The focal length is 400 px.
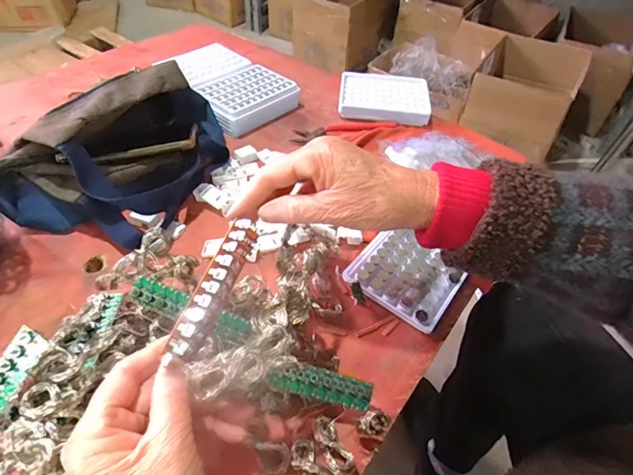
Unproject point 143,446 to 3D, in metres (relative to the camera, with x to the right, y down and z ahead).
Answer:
(-0.085, 0.103, 0.200)

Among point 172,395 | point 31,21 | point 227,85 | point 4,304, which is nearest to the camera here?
point 172,395

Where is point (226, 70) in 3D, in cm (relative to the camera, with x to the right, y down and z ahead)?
(-13.5, -25.0, 60.5)

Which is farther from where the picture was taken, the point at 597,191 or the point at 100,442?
the point at 597,191

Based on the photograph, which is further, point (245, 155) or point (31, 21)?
point (31, 21)

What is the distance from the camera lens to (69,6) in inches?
82.68

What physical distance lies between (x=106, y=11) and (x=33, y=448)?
2.584 m

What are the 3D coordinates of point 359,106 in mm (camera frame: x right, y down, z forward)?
(61, -188, 579)

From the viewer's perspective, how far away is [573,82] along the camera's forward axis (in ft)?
4.451

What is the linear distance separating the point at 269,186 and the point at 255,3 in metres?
2.085

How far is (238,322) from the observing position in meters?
0.314

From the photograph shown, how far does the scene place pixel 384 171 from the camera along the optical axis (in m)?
0.274

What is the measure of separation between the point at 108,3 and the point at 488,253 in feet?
8.876

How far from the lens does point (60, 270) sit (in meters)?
0.383

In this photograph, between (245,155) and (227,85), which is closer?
(245,155)

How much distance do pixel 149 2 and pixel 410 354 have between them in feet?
8.311

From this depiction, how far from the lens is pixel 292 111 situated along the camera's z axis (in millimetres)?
601

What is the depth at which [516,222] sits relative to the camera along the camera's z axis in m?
0.263

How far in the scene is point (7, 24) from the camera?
1977mm

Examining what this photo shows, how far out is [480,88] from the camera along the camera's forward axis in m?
1.226

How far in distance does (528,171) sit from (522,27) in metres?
1.865

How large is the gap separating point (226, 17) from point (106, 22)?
625 millimetres

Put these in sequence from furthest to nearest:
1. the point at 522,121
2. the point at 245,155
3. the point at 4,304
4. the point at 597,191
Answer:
the point at 522,121, the point at 245,155, the point at 4,304, the point at 597,191
